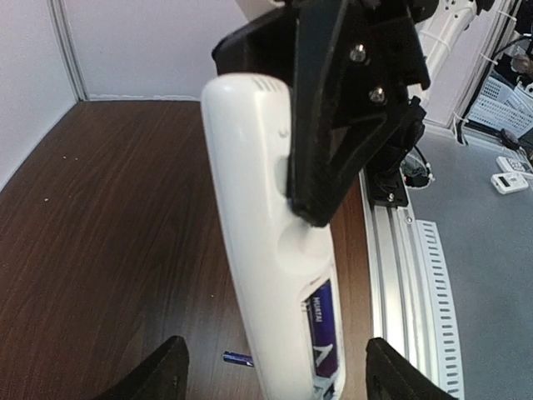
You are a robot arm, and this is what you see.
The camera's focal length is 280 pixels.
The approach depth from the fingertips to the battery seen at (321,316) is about 0.9 cm.
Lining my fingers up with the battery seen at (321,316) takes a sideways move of 1.6 cm to the right.
